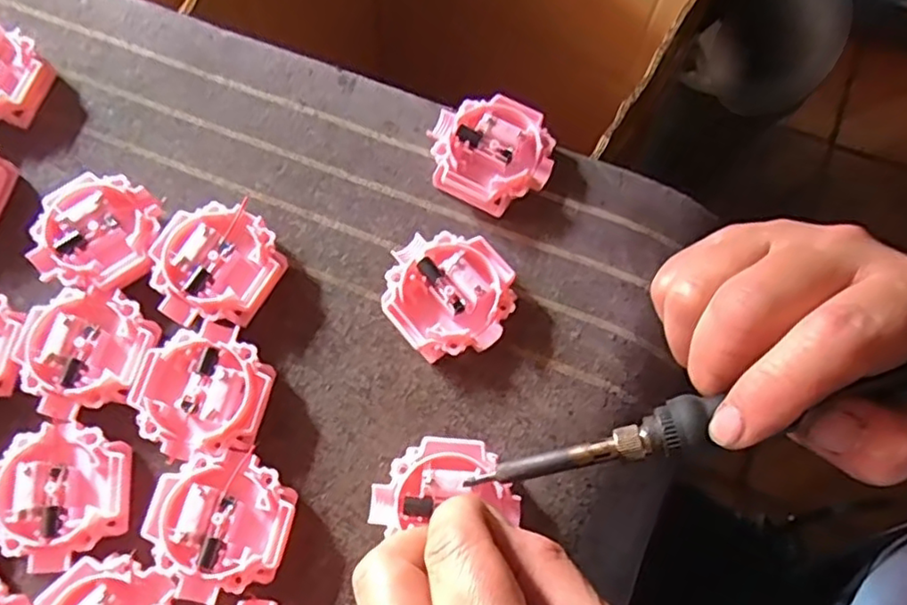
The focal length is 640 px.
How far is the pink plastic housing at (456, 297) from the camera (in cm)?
26.9
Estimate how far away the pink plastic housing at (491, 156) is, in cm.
28.8
